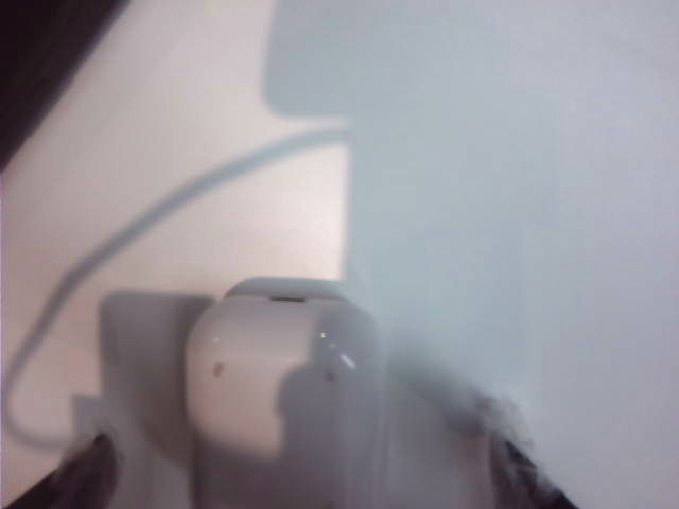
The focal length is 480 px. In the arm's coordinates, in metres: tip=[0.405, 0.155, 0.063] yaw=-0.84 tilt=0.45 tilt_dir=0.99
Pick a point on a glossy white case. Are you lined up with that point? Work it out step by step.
Glossy white case: pixel (284, 387)
Spot straight below the gripper: (302, 436)
Offset right in the image ≈ -0.004 m
Offset up in the image ≈ 0.010 m
Image right, in the arm's axes = (cos(yaw), sin(yaw)) = (cos(-0.84), sin(-0.84)) = (0.667, -0.745)
Image up, in the arm's axes = (-sin(yaw), cos(yaw)) = (0.745, 0.667)
Move = offset right × image right + offset up × image up = -0.004 × (0.667, -0.745) + 0.010 × (0.745, 0.667) = (0.005, 0.010) m
Goal = tip + move = (0.405, 0.155) + (0.005, 0.010) = (0.410, 0.165) m
Length of the move = √(0.005² + 0.010²) = 0.011 m
Lined up (within 0.02 m)? 0.011 < 0.02, so yes
